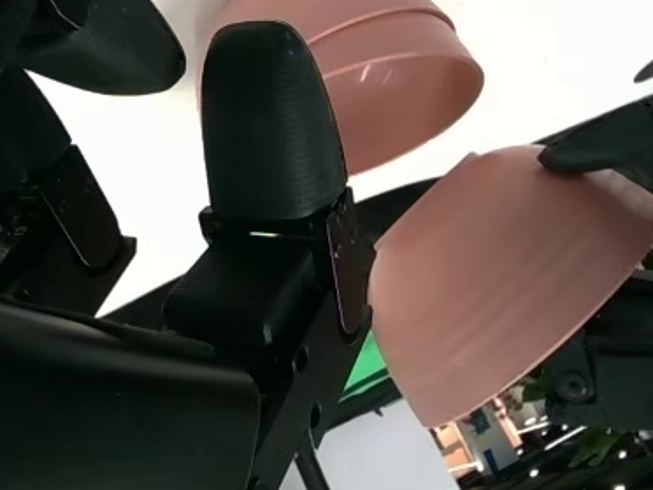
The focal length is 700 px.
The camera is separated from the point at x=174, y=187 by 0.436 metres.
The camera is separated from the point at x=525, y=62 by 0.538 metres.
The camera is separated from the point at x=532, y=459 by 6.098 metres.
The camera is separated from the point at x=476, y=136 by 0.640 metres.
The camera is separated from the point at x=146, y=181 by 0.412 metres.
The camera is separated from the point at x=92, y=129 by 0.335 metres.
